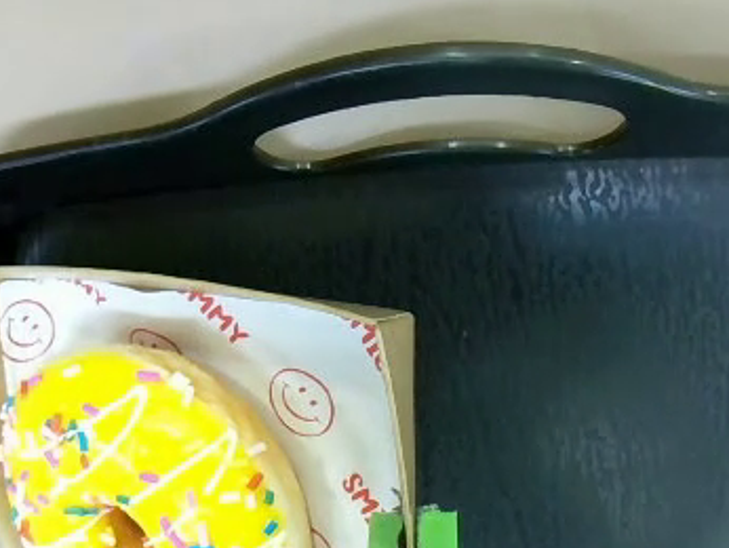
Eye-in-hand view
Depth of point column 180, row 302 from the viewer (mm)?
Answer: 156mm
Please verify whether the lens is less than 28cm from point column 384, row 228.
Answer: yes
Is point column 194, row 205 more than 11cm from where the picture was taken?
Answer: yes
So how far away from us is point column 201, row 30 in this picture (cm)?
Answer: 18.0cm
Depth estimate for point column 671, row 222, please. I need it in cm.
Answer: 18.2cm
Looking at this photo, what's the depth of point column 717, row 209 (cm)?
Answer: 17.9cm
